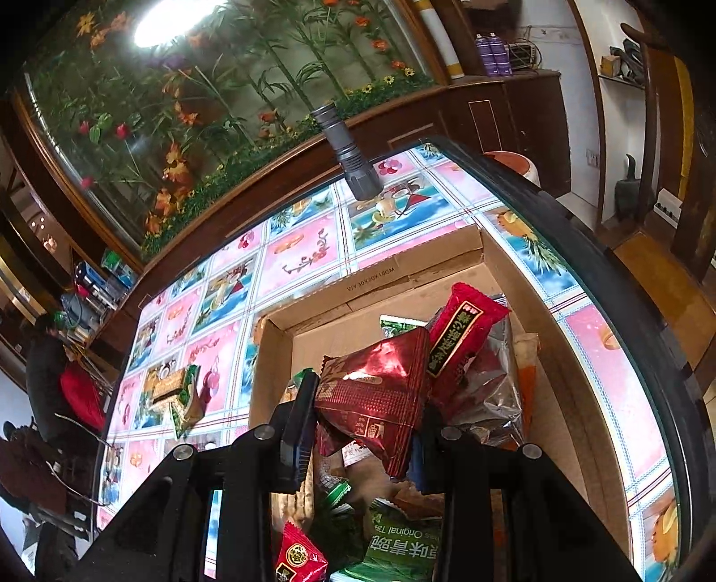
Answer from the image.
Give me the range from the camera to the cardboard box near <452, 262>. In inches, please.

roughly 8.5 in

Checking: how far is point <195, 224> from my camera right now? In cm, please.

roughly 108.5 cm

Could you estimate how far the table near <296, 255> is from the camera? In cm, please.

roughly 36.5 cm

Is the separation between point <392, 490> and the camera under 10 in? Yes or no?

yes

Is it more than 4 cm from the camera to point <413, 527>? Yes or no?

yes

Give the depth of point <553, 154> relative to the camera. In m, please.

roughly 0.949 m

